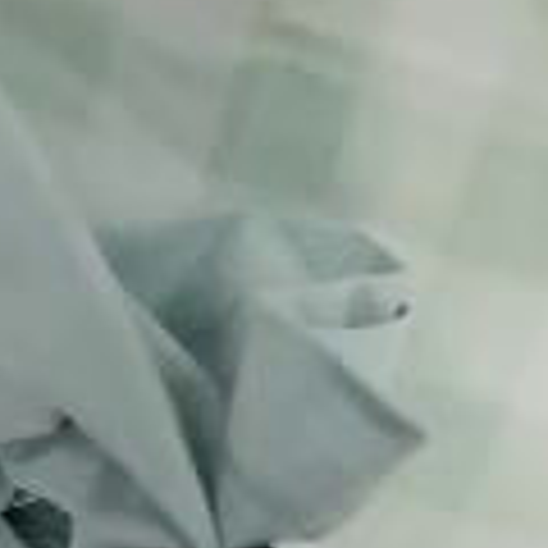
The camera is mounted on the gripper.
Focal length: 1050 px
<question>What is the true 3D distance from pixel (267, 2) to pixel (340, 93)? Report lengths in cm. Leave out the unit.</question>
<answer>3.6</answer>
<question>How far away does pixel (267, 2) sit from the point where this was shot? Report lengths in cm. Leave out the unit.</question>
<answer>33.4</answer>
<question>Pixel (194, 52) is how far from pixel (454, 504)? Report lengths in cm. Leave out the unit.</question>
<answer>17.0</answer>
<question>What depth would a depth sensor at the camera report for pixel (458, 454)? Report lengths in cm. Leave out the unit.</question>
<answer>34.7</answer>
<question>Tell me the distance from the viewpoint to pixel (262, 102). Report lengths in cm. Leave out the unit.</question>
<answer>33.7</answer>
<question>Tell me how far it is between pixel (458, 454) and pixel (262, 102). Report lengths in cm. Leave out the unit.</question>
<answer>13.1</answer>
